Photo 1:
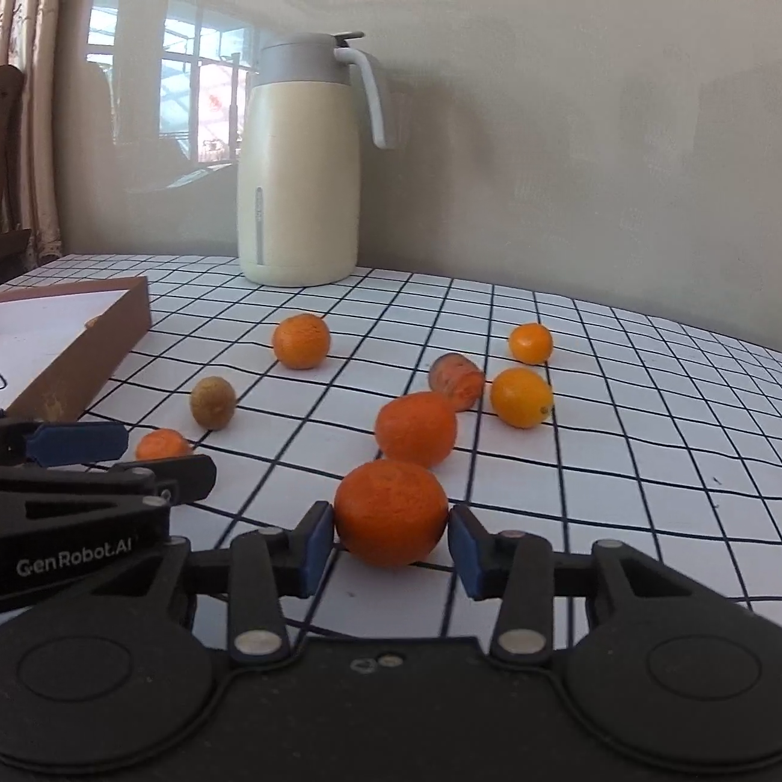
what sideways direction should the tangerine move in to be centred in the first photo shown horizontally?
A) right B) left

B

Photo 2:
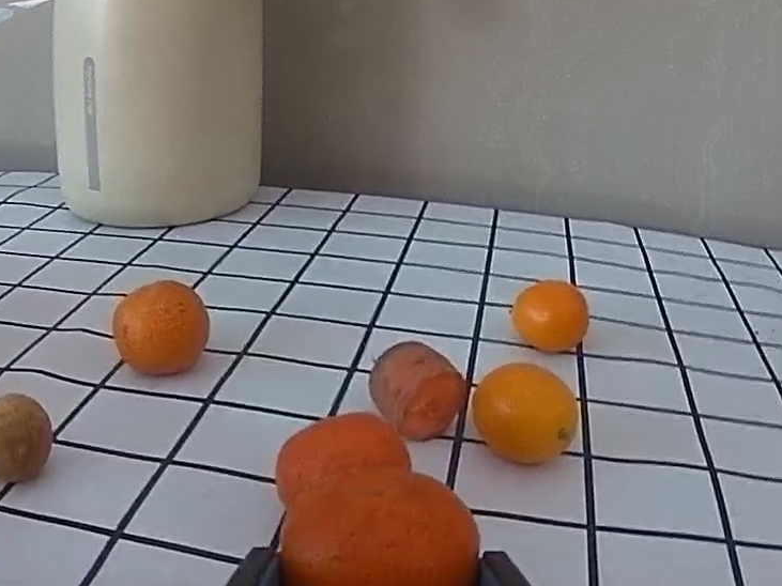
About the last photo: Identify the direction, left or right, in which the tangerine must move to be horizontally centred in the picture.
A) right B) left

A

